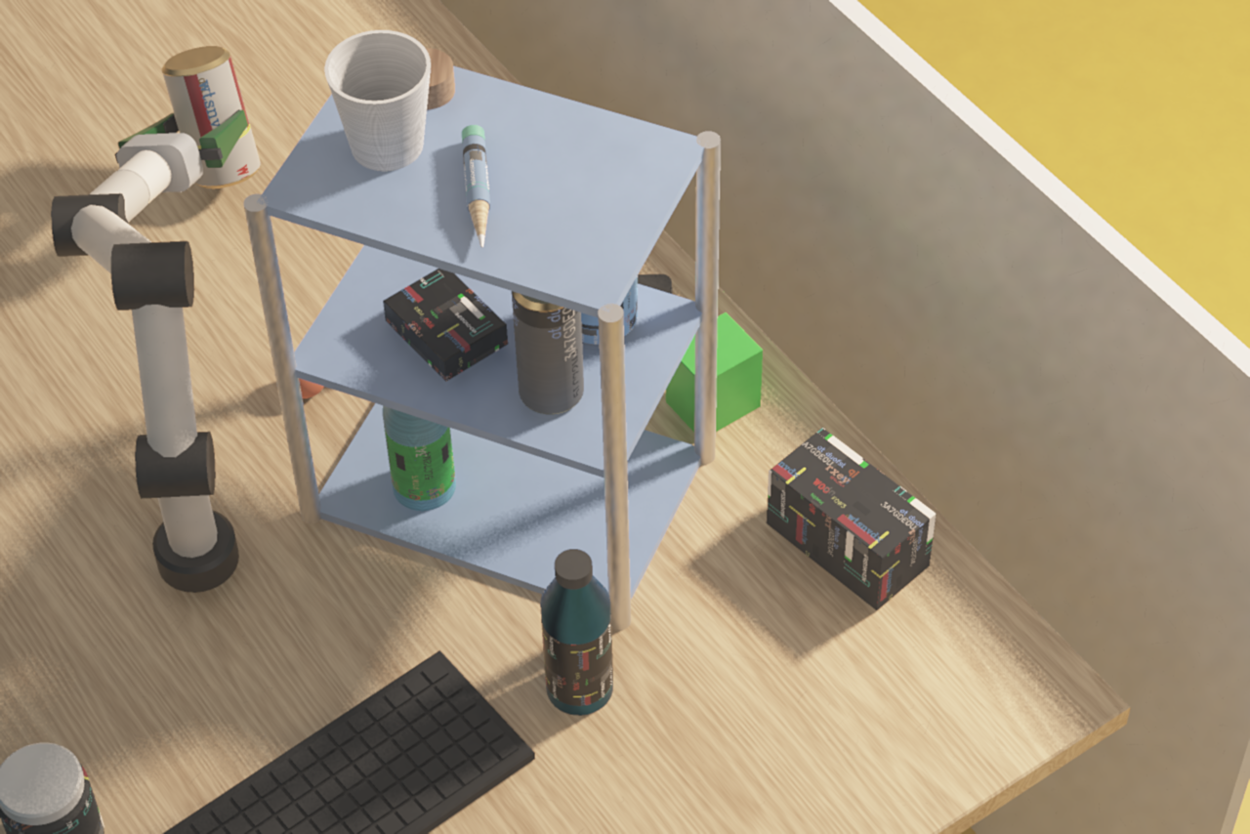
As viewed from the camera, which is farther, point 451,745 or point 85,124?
point 85,124

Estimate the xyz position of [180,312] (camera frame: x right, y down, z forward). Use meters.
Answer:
(-0.357, -0.083, 2.147)

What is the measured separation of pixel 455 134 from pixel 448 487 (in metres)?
0.38

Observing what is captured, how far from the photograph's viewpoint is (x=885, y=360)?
267.2cm

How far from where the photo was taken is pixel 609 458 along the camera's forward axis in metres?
2.08

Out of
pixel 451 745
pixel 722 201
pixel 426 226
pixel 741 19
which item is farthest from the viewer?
pixel 722 201

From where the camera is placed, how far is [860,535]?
2.23m

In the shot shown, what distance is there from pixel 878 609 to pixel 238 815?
56.3 centimetres

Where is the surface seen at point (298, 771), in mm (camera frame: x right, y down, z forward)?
(-265, 288, 2166)

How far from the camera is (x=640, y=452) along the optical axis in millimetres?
2372

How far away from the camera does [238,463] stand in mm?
2384

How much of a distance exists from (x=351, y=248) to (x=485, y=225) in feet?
1.85

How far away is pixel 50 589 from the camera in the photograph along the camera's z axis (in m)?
2.30

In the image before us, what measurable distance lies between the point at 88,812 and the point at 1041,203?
938 millimetres

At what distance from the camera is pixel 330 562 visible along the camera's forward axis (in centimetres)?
231.4

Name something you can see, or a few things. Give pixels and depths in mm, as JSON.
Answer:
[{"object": "can", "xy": [548, 354], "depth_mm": 2088}]

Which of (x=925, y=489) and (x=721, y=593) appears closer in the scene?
(x=721, y=593)

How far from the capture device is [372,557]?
2.32 meters
